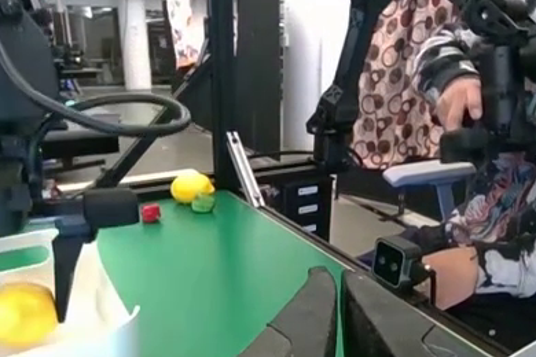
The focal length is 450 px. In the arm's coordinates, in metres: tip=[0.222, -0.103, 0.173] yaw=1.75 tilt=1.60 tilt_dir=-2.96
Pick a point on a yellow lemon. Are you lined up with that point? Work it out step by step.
Yellow lemon: at (21, 321)
Where the gripper would land, going straight down: below the image
Gap right in the image ≈ -0.210 m
Gap up in the image ≈ 0.182 m
Image right, in the arm's axes = (cos(yaw), sin(yaw)) = (cos(1.75), sin(1.75)) = (-0.178, 0.984)
Image up, in the arm's axes = (-sin(yaw), cos(yaw)) = (-0.984, -0.178)
Move = gap right * image right + gap up * image up = -0.210 * (-0.178, 0.984) + 0.182 * (-0.984, -0.178) = (-0.142, -0.239) m
New position = tip + move = (0.222, -0.103) + (-0.142, -0.239) = (0.080, -0.342) m
Distance to move = sqrt((-0.142)^2 + (-0.239)^2) = 0.278 m
Lined up (within 0.02 m)? 0.278 >= 0.02, so no
